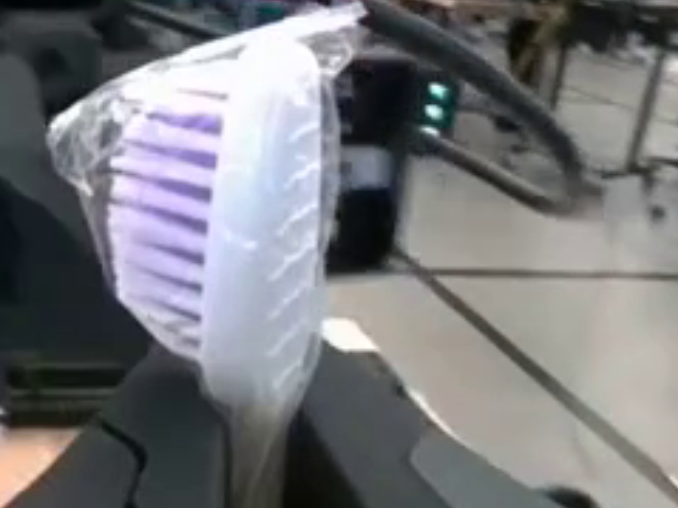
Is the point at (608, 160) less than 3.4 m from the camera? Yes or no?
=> no
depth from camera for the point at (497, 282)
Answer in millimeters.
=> I'd estimate 3644 mm.
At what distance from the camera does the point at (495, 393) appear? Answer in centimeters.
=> 280.4 cm from the camera.
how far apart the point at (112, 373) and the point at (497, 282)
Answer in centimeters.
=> roughly 302.3 cm
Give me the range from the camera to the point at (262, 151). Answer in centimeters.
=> About 7.6 cm from the camera.
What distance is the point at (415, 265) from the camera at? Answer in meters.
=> 3.642 m from the camera.
